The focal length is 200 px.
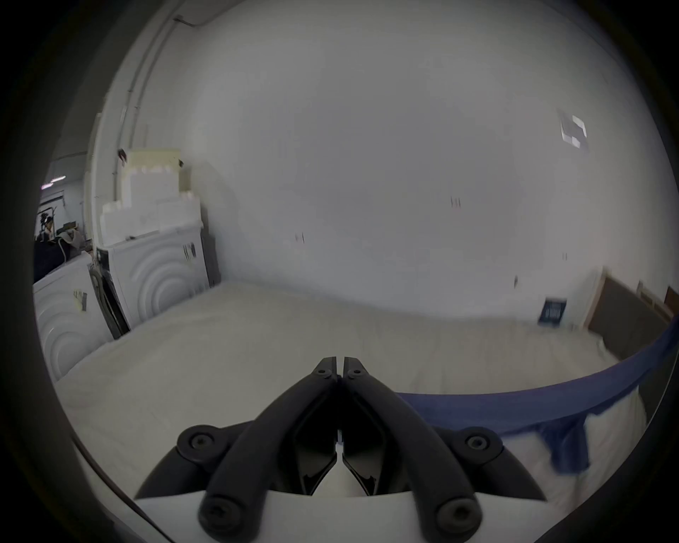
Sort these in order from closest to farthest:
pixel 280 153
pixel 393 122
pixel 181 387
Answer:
1. pixel 181 387
2. pixel 393 122
3. pixel 280 153

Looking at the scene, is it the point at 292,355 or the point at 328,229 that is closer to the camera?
the point at 292,355

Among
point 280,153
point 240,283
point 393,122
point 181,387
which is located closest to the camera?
point 181,387

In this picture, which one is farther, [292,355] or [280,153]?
[280,153]

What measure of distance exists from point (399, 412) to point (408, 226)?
2.460ft

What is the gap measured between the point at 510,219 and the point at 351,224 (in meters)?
0.657

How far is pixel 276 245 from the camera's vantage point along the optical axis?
95.5cm

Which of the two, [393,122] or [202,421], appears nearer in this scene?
[202,421]

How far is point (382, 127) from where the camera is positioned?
63.8 cm

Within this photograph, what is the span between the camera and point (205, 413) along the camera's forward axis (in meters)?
0.308

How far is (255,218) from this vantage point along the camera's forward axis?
950 millimetres

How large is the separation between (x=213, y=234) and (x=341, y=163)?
2.985 feet

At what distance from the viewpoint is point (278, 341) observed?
596 mm

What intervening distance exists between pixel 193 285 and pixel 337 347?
88.6 cm

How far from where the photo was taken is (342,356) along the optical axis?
551mm

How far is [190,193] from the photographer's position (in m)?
0.859

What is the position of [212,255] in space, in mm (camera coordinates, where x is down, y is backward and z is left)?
(-114, -1153, 846)

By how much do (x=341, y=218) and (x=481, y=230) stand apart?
0.568 meters

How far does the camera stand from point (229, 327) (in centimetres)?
63.1

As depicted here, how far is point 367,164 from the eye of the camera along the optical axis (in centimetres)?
70.7

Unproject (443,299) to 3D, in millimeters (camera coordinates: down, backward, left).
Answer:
(117, -767, -433)

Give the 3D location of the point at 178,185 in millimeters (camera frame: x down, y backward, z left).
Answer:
(-461, -775, 860)

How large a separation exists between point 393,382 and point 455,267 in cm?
51.3
